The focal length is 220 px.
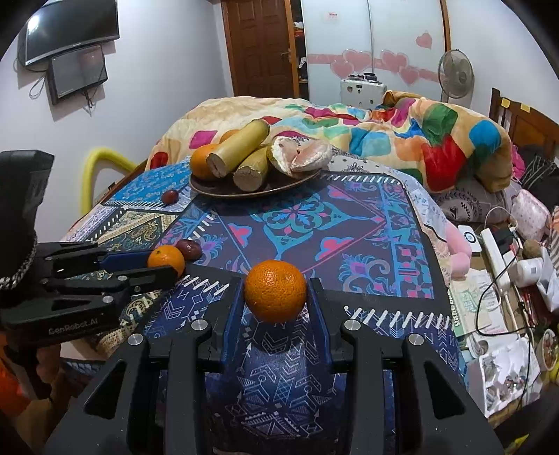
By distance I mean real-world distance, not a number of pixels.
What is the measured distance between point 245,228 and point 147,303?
4.69 inches

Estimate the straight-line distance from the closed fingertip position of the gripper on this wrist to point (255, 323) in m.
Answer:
0.029

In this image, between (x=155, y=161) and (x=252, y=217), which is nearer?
(x=252, y=217)

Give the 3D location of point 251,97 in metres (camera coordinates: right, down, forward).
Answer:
(-0.114, -0.694, 0.959)

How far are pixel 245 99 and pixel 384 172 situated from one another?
2.851ft

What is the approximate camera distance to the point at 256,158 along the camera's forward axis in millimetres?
259

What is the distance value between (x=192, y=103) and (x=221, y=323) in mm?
2292

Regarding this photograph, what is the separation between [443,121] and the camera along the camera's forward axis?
1.365ft

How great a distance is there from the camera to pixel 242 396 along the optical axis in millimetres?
99

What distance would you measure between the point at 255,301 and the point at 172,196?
229mm

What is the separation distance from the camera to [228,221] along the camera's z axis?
229 mm

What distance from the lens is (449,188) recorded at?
407 mm

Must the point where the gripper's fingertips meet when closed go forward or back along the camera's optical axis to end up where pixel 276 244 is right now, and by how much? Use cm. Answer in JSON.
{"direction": "forward", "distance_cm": 6.7}

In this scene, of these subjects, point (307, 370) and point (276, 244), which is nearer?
point (307, 370)

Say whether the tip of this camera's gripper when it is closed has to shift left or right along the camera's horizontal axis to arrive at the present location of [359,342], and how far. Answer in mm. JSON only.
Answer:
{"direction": "right", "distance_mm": 30}

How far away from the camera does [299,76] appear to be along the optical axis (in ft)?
5.383

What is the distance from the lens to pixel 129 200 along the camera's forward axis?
31.5 centimetres

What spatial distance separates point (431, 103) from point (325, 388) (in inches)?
31.81

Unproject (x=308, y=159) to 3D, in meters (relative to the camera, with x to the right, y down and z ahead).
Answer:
(0.041, -0.085, 0.242)

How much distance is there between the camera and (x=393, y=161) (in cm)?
45.1

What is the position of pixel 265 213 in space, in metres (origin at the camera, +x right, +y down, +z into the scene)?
(-0.008, -0.020, 0.233)

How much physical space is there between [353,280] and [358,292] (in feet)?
0.038

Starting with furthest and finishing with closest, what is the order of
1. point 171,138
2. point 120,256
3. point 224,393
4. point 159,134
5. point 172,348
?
point 159,134 > point 171,138 > point 120,256 > point 224,393 > point 172,348

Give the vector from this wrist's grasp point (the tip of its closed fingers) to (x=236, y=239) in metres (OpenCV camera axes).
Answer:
(-0.037, -0.029, 0.075)

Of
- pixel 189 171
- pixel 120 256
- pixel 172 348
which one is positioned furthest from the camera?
pixel 189 171

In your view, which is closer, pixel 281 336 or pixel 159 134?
pixel 281 336

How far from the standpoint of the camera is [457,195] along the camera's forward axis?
41.8 cm
